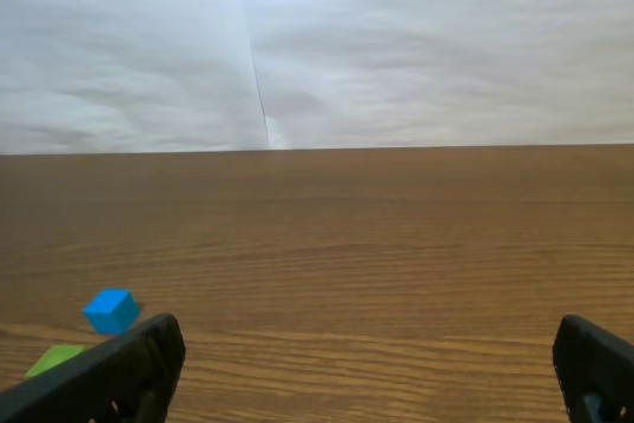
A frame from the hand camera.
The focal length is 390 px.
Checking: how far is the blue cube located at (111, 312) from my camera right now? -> 31.8 cm
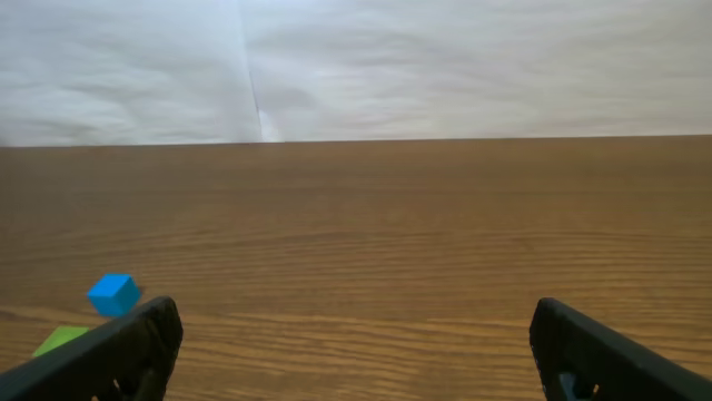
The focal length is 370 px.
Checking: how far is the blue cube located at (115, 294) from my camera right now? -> 32.0 cm
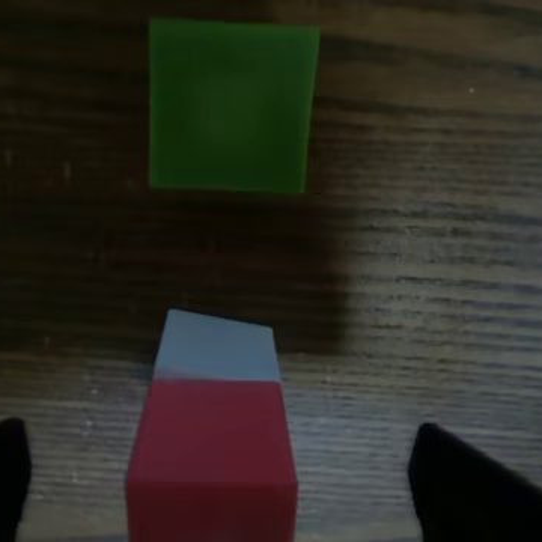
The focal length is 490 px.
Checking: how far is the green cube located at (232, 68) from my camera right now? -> 7.5 cm
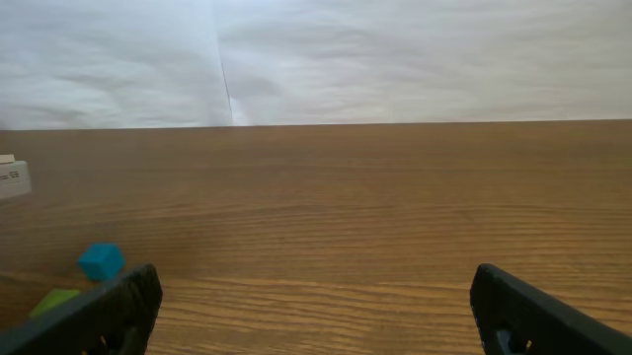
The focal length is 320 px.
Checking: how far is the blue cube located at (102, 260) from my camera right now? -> 32.0 cm
